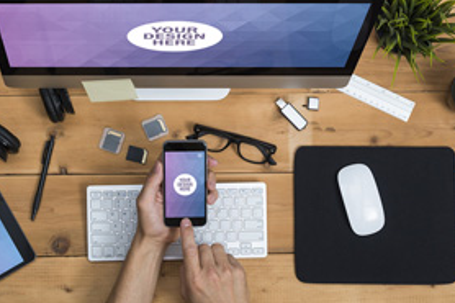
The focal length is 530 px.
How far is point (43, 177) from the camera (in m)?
1.123
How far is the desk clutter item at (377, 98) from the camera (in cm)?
115.2
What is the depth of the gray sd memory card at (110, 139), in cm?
113.4
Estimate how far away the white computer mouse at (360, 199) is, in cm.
112.1
